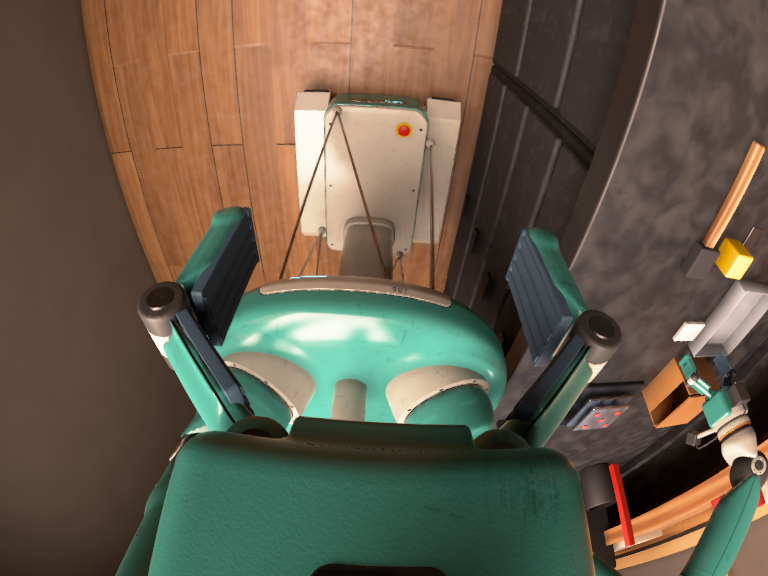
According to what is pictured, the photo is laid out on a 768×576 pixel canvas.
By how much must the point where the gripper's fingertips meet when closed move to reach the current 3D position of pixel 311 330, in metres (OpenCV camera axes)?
(-0.096, 0.073, 0.355)

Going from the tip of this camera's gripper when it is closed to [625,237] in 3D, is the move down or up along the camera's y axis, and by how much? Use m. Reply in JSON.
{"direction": "up", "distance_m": 0.048}

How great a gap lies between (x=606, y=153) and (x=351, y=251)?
813 mm

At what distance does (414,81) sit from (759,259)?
1.067m

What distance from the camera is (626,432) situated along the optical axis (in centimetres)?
86.1

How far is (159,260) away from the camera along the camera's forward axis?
165.1 centimetres

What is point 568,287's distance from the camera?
0.343 feet

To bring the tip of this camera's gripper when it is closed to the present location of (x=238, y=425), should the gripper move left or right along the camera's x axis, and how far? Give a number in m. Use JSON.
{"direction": "left", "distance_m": 0.030}

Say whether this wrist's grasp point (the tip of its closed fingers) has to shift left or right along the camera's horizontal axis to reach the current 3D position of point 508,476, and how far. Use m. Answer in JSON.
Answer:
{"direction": "right", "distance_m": 0.019}

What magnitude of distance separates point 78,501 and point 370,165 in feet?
5.669

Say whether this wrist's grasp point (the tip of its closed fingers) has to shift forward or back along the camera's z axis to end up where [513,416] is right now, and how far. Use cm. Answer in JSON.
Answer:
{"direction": "back", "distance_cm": 5.4}

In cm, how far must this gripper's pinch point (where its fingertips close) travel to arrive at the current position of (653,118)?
37.2

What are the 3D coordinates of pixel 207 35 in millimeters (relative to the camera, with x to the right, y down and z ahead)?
(-583, -834, 957)

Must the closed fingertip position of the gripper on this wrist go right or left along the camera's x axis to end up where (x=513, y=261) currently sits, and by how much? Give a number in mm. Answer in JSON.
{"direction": "right", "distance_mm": 48}

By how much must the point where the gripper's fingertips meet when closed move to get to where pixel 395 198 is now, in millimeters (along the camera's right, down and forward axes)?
(36, -264, 1030)

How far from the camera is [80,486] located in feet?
3.402

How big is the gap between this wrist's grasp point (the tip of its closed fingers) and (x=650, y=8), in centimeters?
38.8

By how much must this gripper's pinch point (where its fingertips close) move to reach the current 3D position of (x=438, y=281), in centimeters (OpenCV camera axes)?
(24.7, -1.2, 157.0)

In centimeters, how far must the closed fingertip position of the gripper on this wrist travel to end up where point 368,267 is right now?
91.1

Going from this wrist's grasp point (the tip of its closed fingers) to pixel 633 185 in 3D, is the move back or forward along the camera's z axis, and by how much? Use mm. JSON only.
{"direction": "forward", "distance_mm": 228}
